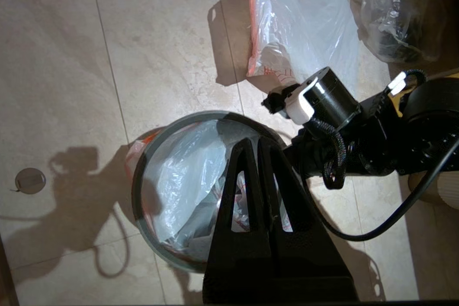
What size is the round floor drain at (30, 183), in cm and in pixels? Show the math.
Actual span ≈ 5.9 cm
Edges: (30, 168), (30, 194)
Span in the image = 194 - 168 = 26 px
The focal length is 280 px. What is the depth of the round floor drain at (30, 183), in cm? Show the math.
Distance = focal length · actual span / span in the image = 280 · 5.9 / 26 = 63.5 cm
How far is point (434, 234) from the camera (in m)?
0.955
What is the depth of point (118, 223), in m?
0.684
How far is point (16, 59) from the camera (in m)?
0.640
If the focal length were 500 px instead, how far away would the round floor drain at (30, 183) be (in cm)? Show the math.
Distance = focal length · actual span / span in the image = 500 · 5.9 / 26 = 113.5 cm
